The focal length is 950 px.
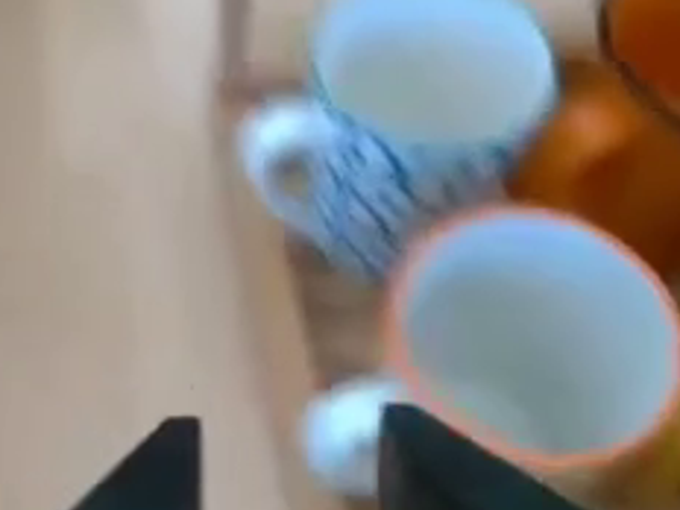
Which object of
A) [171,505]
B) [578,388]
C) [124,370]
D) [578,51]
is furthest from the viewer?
[578,51]

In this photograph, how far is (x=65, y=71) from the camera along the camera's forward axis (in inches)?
17.92

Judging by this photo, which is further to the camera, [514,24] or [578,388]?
[514,24]

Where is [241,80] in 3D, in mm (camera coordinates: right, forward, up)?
(-47, 442, 80)

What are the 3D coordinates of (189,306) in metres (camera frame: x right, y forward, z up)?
(-0.064, 0.396, -0.022)

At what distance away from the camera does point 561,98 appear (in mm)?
381

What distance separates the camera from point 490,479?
9.0cm

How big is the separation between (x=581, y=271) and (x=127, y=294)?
186 millimetres

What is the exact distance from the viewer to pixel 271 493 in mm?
359

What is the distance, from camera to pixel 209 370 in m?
0.38

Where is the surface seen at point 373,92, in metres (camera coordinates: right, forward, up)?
(0.010, 0.330, 0.055)

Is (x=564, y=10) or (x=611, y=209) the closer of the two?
(x=611, y=209)

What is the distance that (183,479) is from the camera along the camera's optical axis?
3.33 inches

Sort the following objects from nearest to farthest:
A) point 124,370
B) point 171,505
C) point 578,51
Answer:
point 171,505, point 124,370, point 578,51

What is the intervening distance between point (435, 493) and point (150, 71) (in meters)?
0.41

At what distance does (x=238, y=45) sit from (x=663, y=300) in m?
0.22

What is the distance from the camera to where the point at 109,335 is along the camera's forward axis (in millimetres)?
384

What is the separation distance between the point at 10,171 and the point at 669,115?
27.1cm

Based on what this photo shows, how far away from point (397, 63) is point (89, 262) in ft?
0.52

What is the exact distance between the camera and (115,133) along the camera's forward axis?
1.439 feet

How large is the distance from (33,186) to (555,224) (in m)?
0.23

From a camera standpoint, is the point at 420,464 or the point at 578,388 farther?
the point at 578,388

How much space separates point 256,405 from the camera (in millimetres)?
377
